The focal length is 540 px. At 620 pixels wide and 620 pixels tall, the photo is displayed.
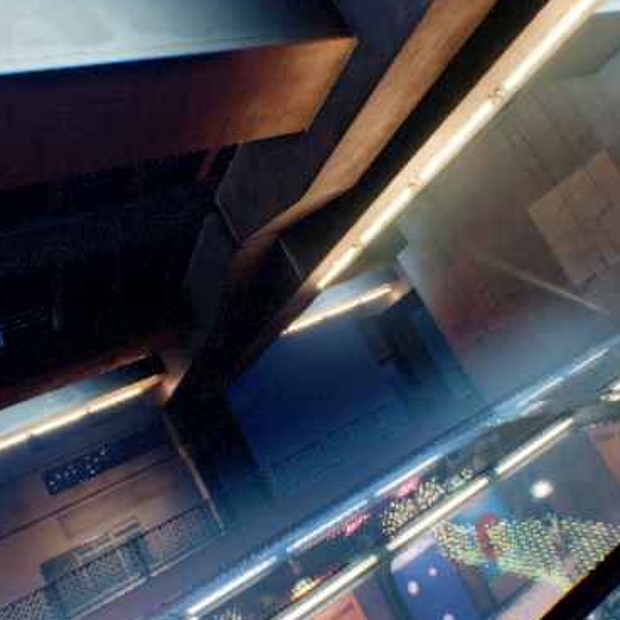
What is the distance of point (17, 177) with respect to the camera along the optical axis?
7680 mm

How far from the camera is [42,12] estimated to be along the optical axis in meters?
6.72

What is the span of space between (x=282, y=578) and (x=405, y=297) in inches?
727

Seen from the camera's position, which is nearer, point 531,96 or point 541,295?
point 531,96

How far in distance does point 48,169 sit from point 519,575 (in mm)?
20553

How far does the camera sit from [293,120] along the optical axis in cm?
1022

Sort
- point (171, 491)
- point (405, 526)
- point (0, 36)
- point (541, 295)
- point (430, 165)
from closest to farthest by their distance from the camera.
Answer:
1. point (0, 36)
2. point (405, 526)
3. point (430, 165)
4. point (541, 295)
5. point (171, 491)

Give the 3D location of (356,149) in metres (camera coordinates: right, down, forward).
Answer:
(0.83, -2.96, 10.58)

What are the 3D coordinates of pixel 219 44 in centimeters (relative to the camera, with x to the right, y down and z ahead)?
(-127, -360, 774)

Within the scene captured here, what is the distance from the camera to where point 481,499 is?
2052cm

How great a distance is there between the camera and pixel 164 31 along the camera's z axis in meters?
7.42

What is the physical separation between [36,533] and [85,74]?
32.7m

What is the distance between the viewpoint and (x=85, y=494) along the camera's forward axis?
3310 centimetres

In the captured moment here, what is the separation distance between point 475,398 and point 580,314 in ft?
19.1

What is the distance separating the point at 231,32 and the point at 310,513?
14.6 meters

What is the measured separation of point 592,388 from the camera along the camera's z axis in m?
18.9

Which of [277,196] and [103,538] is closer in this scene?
[277,196]

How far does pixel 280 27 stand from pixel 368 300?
23.5 metres

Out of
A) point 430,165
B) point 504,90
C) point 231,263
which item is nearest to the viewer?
point 504,90

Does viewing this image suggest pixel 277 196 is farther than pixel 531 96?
No

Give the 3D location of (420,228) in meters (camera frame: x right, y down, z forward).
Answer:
(4.43, -3.21, 22.93)

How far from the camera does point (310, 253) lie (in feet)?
46.6

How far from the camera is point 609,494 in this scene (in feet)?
64.0
